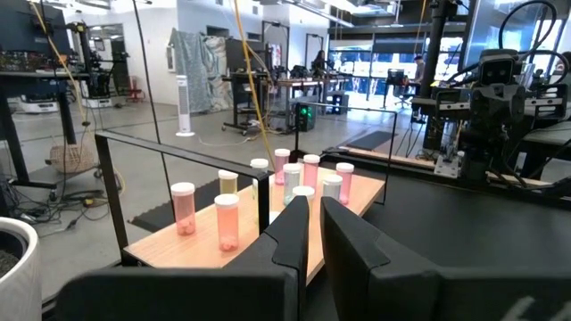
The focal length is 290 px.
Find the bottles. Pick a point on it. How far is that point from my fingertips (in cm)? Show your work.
Where the fingertips would meet: at (314, 214), depth ≈ 11.0 cm
Bottles: at (227, 221), depth ≈ 32.0 cm
Forward = object depth - fingertip depth = 32.0 - 11.0 = 21.0 cm
Right of the fingertips ≈ -7.7 cm
Down from the fingertips ≈ 4.5 cm
Distance = √(forward² + right² + down²) = √(21.0² + (-7.7)² + 4.5²) = 22.8 cm
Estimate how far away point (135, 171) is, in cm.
297.2
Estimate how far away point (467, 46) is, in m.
0.988
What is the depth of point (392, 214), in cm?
51.9
